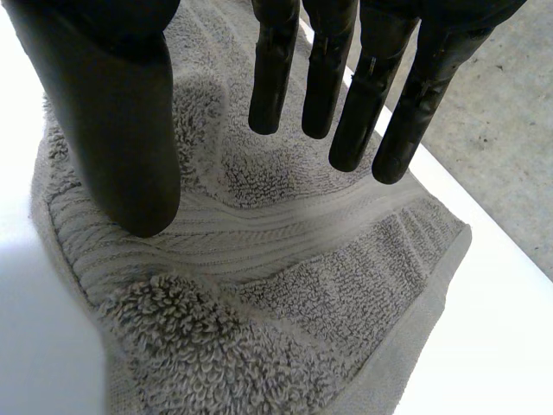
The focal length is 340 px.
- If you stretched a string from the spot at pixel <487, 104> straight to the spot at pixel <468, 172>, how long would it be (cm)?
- 11.6 centimeters
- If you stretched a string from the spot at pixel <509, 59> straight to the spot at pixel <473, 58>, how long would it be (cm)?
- 5.2 centimeters
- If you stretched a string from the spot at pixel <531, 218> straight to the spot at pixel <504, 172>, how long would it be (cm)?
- 8.5 centimeters
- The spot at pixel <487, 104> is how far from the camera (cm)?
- 56.3 centimeters
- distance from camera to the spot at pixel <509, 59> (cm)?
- 53.7 centimeters
